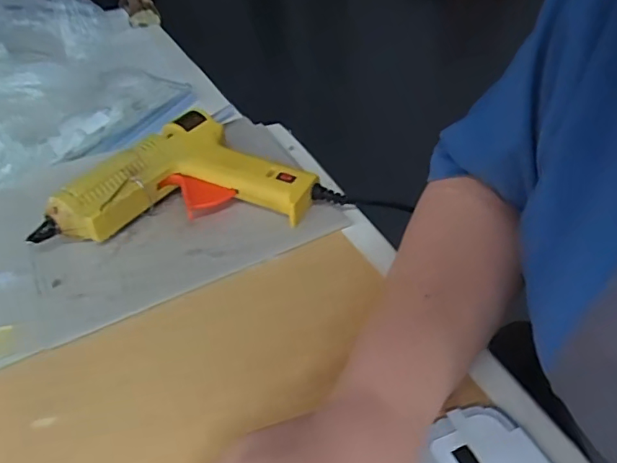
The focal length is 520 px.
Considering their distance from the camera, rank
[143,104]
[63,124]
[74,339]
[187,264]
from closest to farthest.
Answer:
[74,339], [187,264], [63,124], [143,104]

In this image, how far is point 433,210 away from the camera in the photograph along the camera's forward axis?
0.357m

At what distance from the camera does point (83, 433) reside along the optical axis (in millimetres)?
298

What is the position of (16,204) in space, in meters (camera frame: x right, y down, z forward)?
(-0.247, -0.023, 0.442)

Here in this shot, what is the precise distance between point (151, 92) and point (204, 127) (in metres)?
0.239

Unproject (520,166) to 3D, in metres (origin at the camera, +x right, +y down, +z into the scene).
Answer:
(0.118, -0.036, 0.290)

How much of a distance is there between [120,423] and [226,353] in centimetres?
7.3

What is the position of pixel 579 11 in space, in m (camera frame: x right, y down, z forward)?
(0.119, -0.096, 0.230)

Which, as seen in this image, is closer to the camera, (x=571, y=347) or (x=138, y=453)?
(x=571, y=347)

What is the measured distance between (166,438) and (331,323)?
0.121m

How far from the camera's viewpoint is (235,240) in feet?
1.319

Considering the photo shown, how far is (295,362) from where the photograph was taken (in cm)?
32.6

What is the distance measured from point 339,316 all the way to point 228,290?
82mm

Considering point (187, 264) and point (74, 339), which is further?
point (187, 264)

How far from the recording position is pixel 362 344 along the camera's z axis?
297 mm

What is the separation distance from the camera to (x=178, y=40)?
79.9cm

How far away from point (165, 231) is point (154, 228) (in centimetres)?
1.0

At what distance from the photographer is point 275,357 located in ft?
1.083

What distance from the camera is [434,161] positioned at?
380 mm

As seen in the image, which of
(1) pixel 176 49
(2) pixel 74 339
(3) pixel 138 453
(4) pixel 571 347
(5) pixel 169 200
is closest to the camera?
(4) pixel 571 347

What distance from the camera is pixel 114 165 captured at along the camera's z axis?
16.20 inches

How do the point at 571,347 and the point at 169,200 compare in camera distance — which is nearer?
the point at 571,347

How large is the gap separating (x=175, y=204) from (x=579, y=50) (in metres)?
0.316
